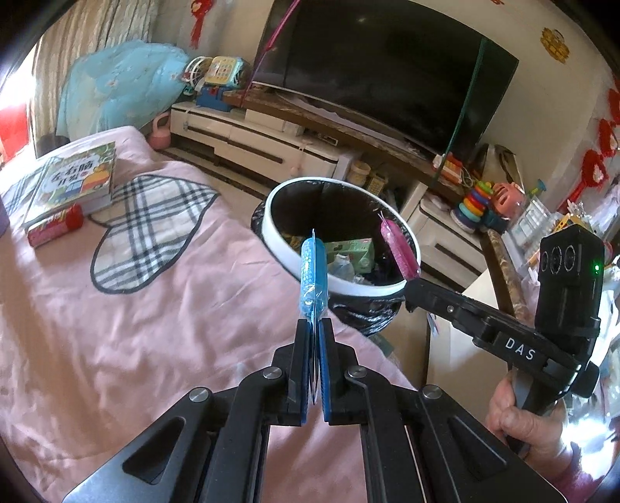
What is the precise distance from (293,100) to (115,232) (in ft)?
3.857

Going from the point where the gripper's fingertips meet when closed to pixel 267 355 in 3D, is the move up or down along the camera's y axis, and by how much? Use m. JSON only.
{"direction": "down", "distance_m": 0.031}

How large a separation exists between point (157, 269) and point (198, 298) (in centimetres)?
5.6

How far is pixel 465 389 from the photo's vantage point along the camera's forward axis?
0.583 m

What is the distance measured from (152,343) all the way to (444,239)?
115.6cm

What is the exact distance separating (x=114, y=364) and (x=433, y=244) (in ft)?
3.934

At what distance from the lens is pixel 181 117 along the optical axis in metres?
1.165

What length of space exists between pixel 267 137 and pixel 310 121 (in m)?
0.234

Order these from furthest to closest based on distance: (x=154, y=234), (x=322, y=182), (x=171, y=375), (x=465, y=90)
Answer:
(x=465, y=90)
(x=322, y=182)
(x=154, y=234)
(x=171, y=375)

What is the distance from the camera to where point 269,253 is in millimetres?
244

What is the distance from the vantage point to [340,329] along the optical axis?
21.3 centimetres

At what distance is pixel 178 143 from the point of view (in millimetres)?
1311

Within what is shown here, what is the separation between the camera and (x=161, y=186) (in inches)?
10.90

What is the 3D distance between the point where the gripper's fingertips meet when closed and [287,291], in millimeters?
93

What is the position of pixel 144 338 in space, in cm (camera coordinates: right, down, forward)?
(-13.6, 5.7, 15.8)

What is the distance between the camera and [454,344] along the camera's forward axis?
30.38 inches

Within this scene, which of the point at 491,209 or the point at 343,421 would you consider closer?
the point at 343,421

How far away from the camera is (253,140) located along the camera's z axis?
3.570 feet

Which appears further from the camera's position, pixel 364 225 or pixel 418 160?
pixel 418 160

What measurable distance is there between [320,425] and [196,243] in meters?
0.206

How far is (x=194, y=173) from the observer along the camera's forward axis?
32.0cm

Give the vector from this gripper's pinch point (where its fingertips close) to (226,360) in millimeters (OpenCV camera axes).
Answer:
(-63, 34, 35)

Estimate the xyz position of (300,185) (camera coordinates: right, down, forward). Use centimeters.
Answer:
(-1.5, -11.7, 33.1)

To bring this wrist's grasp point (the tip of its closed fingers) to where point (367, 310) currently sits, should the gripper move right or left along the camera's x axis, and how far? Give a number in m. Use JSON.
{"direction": "right", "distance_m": 0.057}

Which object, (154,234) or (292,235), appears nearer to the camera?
(154,234)

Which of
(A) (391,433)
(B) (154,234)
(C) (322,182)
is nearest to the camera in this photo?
(A) (391,433)

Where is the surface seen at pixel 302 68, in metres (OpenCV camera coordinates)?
(-0.051, -1.040, 0.952)
